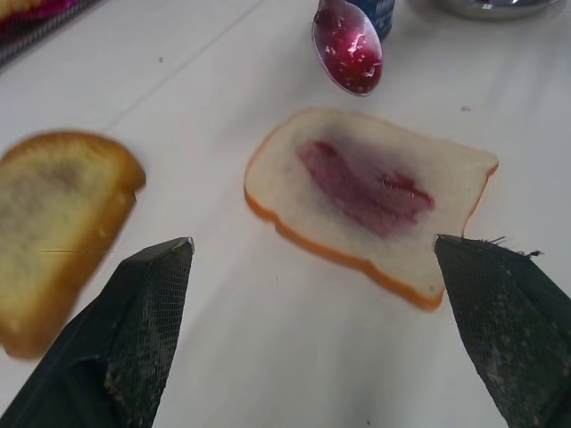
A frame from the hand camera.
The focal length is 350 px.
In this picture, how far from the camera is the spot at pixel [138, 399]? (in millimetres) Answer in a sentence. Answer: The camera's distance to the spot at pixel [138, 399] comes out to 67 millimeters.
Give the 3D distance separating the bread slice located at [445, 192] and the spot at pixel [247, 316]. (in millimetres) Use a full sentence. Answer: The vector from the bread slice located at [445, 192] to the spot at pixel [247, 316] has a length of 133 millimeters.
Are the camera and the spot at pixel [138, 96] separated by more than 240 millimeters? (yes/no) Answer: Yes
How much more distant than the spot at pixel [362, 66] is the bread slice located at [445, 192]? (in millimetres) Use a full sentence. Answer: How much farther the bread slice located at [445, 192] is than the spot at pixel [362, 66] from the camera: 57 millimeters.
Find the depth of the spot at pixel [170, 203]. (in millimetres) Use a full sentence. Answer: The spot at pixel [170, 203] lies at roughly 233 millimeters from the camera.
Where along the depth axis is the spot at pixel [247, 316], counting from the camera? (in millimetres) Use a full sentence. Answer: The camera is separated from the spot at pixel [247, 316] by 187 millimeters.
Is the spot at pixel [262, 334] less than 80 millimeters from the camera? (yes/no) Answer: No
